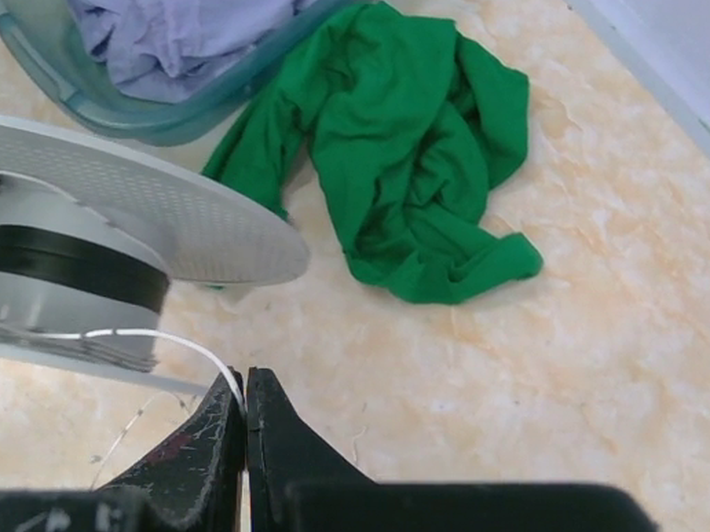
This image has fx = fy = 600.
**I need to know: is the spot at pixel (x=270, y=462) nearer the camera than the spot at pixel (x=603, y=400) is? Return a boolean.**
true

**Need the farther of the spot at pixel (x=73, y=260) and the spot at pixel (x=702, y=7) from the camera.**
spot at pixel (x=702, y=7)

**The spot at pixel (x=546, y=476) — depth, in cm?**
43.8

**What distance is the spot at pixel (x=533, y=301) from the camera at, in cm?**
47.7

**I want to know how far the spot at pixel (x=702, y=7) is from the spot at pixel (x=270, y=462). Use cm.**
55.5

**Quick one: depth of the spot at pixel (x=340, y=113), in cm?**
46.2

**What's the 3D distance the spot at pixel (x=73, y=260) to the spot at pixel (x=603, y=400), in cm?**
39.1

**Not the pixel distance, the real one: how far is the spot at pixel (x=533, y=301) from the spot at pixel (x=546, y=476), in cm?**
12.8

